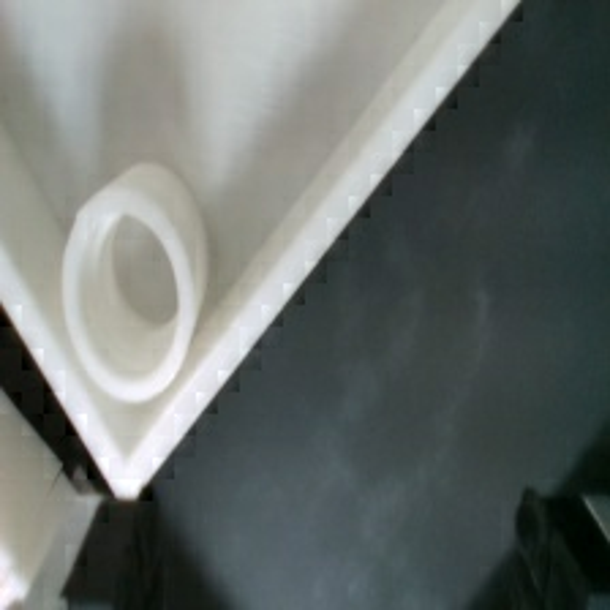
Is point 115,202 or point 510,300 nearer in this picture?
point 115,202

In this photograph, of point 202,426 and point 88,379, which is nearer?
point 88,379

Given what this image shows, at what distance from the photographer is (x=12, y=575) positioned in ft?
0.429

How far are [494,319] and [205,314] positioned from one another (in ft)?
0.326

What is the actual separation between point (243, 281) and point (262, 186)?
0.018 meters

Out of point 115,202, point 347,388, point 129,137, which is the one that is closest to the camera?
point 115,202

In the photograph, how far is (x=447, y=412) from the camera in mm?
156

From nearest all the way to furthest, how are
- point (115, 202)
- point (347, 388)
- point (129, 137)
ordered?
point (115, 202), point (129, 137), point (347, 388)

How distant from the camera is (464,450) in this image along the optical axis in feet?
0.522

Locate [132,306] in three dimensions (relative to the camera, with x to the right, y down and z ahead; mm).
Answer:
(-58, 1, 140)

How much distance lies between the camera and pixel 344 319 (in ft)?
0.484

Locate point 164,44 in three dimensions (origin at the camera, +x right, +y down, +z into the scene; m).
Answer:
(-0.043, -0.042, 0.127)

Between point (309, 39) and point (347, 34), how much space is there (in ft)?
0.038

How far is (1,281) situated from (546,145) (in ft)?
0.540

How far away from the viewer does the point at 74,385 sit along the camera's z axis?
12.1 cm

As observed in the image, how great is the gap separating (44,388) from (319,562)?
10.2 cm

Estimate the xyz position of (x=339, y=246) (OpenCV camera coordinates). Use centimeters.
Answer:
(1.0, -1.0, 14.3)

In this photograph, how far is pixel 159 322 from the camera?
14.2 centimetres

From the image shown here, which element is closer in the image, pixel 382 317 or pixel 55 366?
pixel 55 366

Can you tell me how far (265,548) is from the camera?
0.161 meters

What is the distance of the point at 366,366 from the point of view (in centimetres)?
15.1

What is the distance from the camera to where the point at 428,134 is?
0.138 meters
